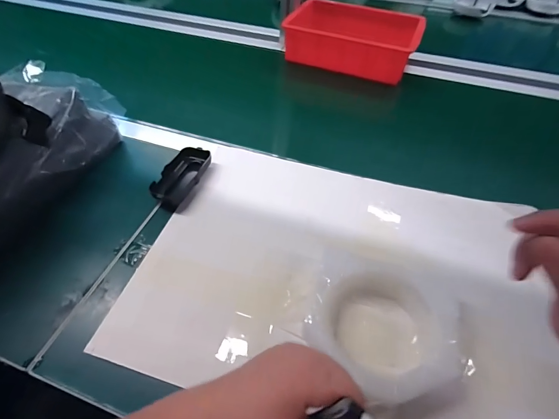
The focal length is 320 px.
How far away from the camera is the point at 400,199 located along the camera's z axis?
479mm

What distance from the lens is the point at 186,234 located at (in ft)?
1.380

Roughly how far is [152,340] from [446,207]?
0.414m

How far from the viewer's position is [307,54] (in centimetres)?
72.6

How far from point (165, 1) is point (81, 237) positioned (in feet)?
3.636

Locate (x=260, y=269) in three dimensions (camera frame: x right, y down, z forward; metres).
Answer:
(-0.024, 0.074, 0.393)

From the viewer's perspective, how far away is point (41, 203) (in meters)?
0.428

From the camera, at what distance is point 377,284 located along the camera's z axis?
0.363 m

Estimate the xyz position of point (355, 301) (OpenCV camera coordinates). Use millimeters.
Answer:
(87, 105, 365)

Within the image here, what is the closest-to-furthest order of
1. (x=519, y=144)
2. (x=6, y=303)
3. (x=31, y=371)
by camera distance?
(x=31, y=371)
(x=6, y=303)
(x=519, y=144)

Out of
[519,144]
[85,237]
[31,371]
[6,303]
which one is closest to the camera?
[31,371]

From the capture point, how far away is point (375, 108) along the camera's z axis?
0.827 metres

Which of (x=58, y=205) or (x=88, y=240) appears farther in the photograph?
(x=88, y=240)

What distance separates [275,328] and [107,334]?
0.585 feet

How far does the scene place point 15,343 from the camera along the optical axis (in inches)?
17.04

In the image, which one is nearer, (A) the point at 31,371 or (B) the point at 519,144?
(A) the point at 31,371

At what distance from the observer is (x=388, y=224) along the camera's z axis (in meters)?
0.440

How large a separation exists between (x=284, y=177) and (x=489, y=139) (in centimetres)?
54.7

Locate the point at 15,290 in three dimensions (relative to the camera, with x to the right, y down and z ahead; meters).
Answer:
(-0.358, 0.110, 0.423)

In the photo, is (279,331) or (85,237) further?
(85,237)

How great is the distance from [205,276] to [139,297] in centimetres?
7.8

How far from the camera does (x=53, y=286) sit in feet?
1.547

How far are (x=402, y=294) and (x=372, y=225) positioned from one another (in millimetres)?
113
